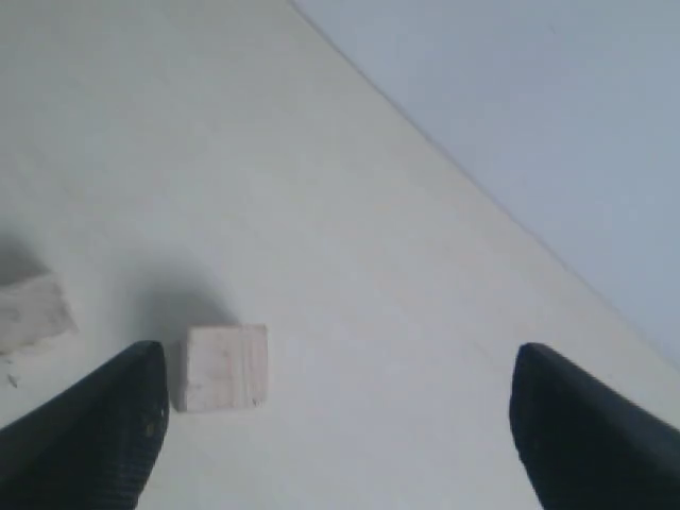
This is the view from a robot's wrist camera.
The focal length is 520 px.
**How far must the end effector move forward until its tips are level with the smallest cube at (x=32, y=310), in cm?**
17.1 centimetres

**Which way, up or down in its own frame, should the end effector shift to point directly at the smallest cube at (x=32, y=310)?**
down

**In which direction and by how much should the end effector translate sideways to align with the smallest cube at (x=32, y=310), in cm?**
left: 17.4 centimetres

